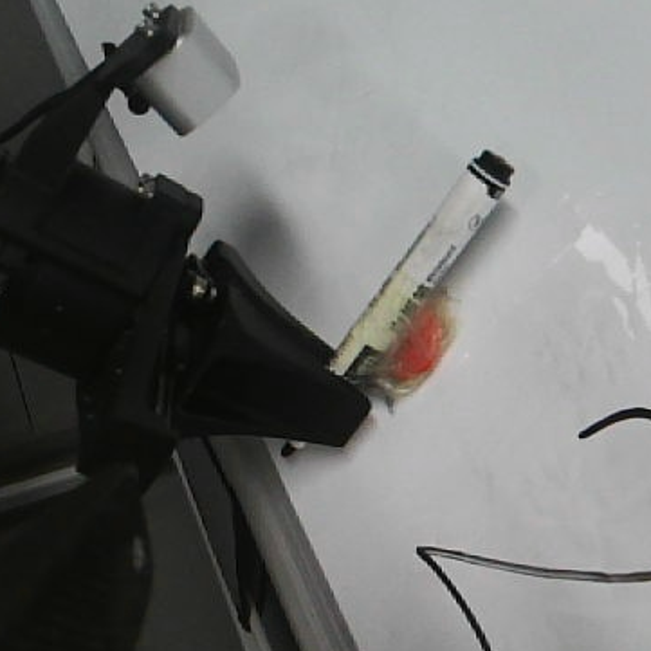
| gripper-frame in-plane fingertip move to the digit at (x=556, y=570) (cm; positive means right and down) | (4.2, 10.6) |
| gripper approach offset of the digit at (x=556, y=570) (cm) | 12.2 |
